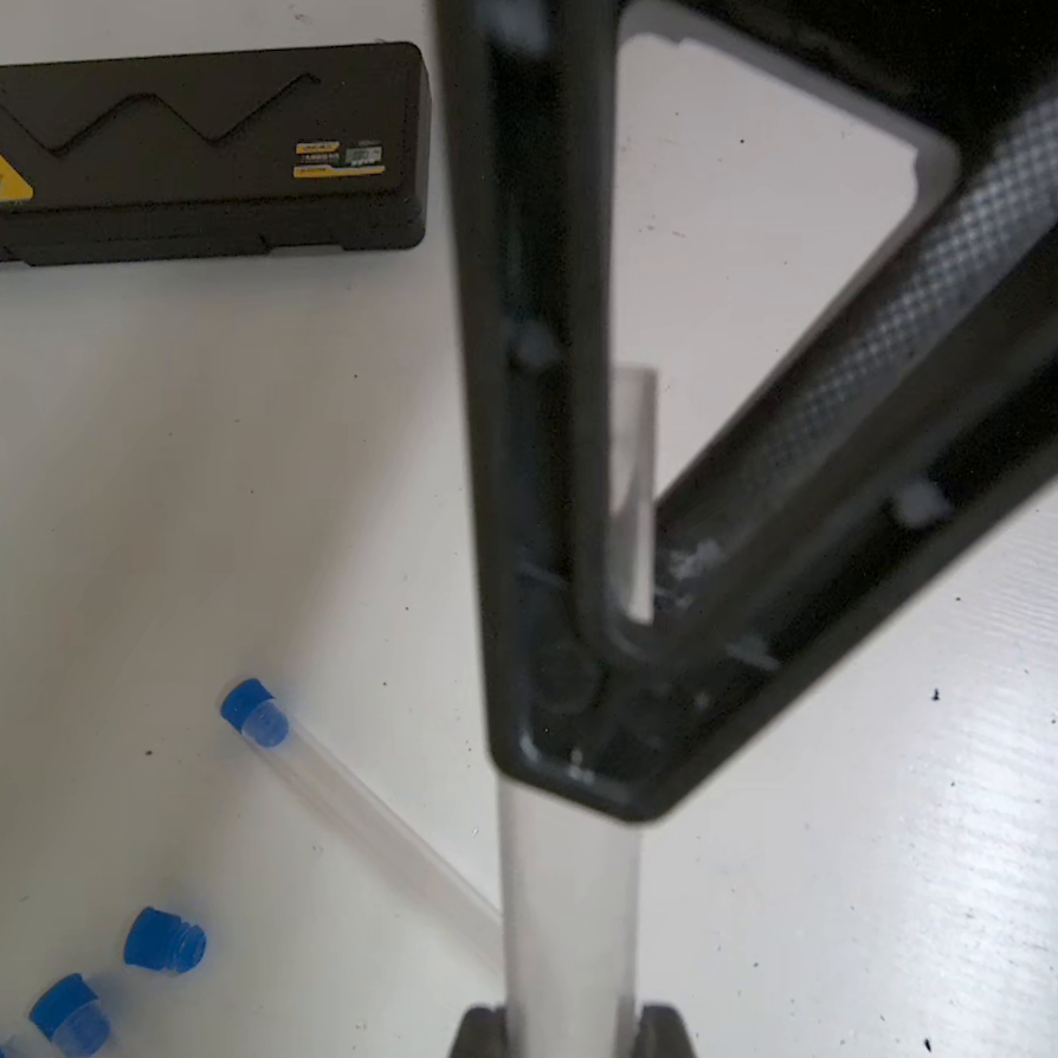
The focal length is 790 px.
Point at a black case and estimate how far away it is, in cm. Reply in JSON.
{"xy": [256, 150], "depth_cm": 33.6}
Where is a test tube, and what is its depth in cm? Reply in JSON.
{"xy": [398, 851], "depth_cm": 26.4}
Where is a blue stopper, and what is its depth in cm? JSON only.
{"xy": [161, 940], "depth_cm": 24.7}
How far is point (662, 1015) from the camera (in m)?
0.09
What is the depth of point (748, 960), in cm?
25.0
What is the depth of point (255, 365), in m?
0.33
